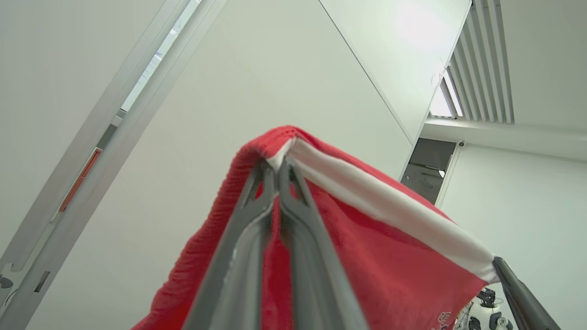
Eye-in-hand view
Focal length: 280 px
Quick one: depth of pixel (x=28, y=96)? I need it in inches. Approx. 13 inches
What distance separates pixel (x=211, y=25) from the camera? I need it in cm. Approx. 47 centimeters
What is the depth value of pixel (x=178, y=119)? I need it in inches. Approx. 19 inches
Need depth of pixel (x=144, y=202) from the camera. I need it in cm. Approx. 47 centimeters
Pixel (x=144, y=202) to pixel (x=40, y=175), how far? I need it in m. Approx. 0.16 meters
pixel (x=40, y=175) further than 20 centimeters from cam Yes
